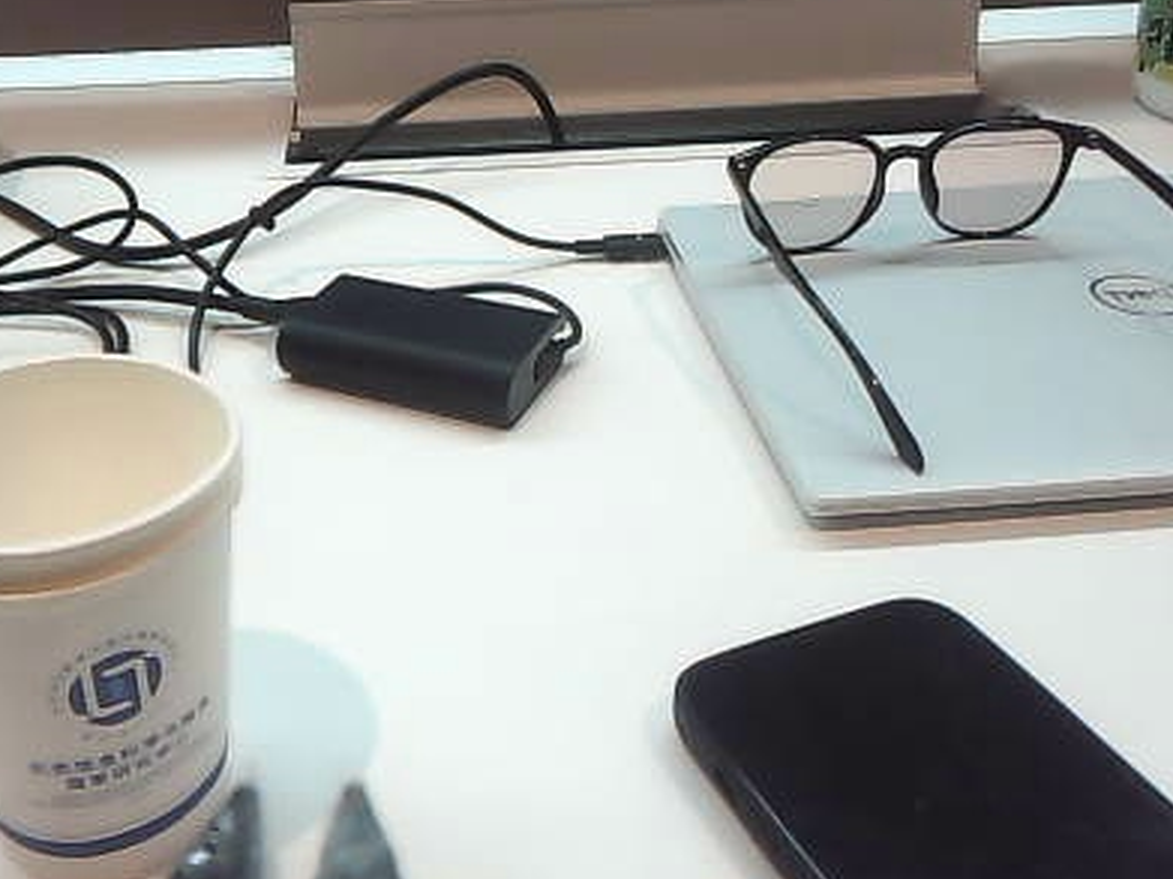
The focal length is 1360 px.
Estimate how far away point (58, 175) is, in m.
0.665
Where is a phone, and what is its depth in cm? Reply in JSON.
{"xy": [997, 811], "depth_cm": 28.7}
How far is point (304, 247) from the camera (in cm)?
57.8
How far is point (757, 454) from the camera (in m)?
0.427
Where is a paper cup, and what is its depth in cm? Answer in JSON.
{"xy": [67, 604], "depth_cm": 24.7}
